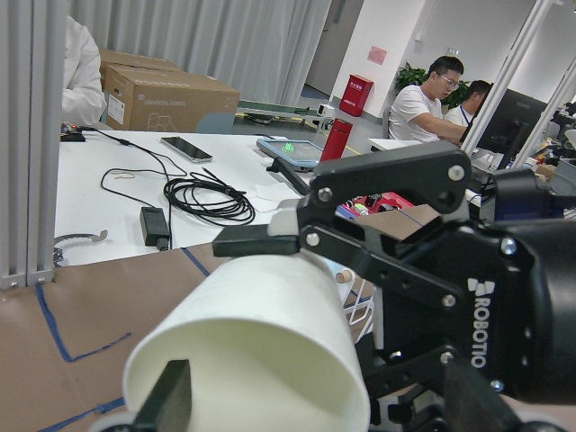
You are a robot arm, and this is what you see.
**Question:** What depth would a depth sensor at the camera report for pixel (40, 409)?
**Answer:** approx. 41.8 centimetres

**Question:** What's the spatial distance between pixel (34, 311) and pixel (40, 409)?
**Answer:** approx. 14.1 centimetres

**Question:** Is pixel (34, 311) more distant from the camera than 120 centimetres? Return a boolean.
**Answer:** false

**Question:** Find the depth of pixel (147, 173).
**Answer:** approx. 108.8 centimetres

**Question:** Quick one: pixel (114, 57) or pixel (243, 291), which is farther out from the camera?
**Answer:** pixel (114, 57)

**Question:** If I'm looking through this camera, how far away is pixel (197, 110)?
**Answer:** approx. 308.3 centimetres

**Question:** Pixel (197, 110) to pixel (147, 173), how far?
**Answer:** approx. 213.1 centimetres

**Question:** What depth does the camera see pixel (13, 133) at?
**Answer:** approx. 43.2 centimetres

